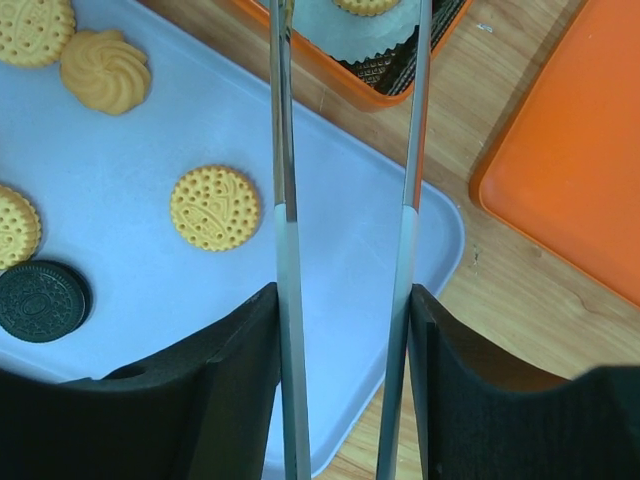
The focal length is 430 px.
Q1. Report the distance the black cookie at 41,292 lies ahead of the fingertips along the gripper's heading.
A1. 4.6 cm

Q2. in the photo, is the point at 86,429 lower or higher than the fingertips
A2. lower

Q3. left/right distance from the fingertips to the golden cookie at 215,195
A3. left: 7.6 cm

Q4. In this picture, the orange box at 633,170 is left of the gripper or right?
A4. right

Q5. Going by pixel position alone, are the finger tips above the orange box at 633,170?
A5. no

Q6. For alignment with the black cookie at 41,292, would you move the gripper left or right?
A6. left

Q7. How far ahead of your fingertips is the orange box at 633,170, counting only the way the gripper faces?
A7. 13.5 cm

